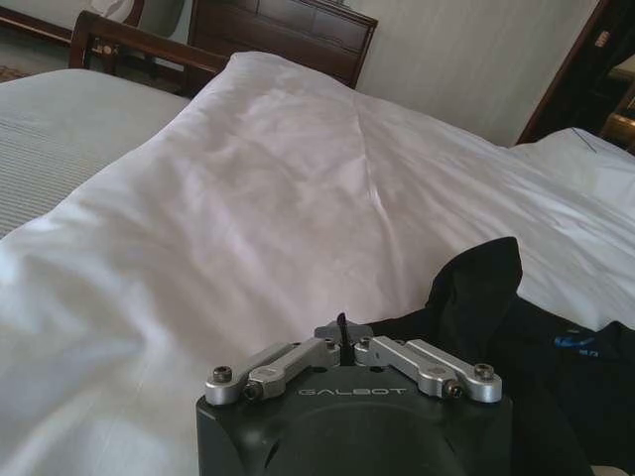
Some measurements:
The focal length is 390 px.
What depth would a depth sensor at the camera report for point (549, 248)?
a) 22 inches
b) 54 inches
c) 85 inches
d) 35 inches
-> a)
Camera-to-point (517, 318) range?
a) 3 inches
b) 15 inches
c) 7 inches
d) 1 inch
-> b)
Point (342, 22) and point (521, 71): which is further from the camera?
a) point (521, 71)
b) point (342, 22)
-> a)
